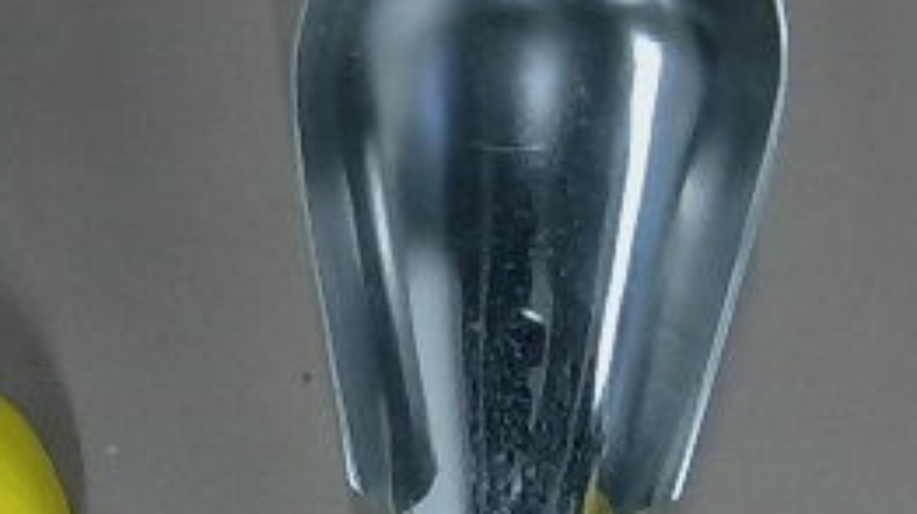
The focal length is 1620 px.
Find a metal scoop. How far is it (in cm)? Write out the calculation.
Pixel: (544, 183)
Endpoints: (302, 27), (785, 27)
Apparent size = 785 - 302 = 483 px
Actual size ~ 9.5 cm
Depth = focal length * actual size / apparent size = 1620 * 9.5 / 483 = 31.9 cm
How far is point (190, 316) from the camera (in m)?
0.358
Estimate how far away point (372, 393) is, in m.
0.341
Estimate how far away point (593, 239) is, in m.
0.327
